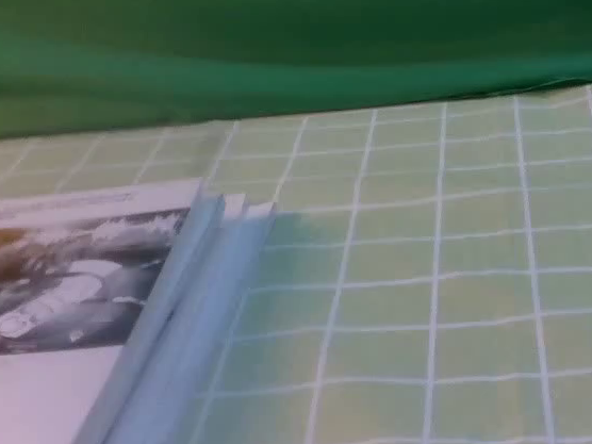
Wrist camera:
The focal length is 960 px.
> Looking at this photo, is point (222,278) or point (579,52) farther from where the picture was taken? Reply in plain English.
That would be point (579,52).
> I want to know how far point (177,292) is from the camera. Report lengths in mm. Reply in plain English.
I'd say 417 mm.
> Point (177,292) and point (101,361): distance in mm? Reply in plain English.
Around 57 mm.
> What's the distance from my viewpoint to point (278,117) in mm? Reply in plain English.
614 mm, roughly.
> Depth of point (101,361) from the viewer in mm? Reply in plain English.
The depth is 369 mm.
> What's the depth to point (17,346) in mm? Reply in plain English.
392 mm or so.
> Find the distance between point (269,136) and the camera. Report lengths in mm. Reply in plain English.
Approximately 589 mm.
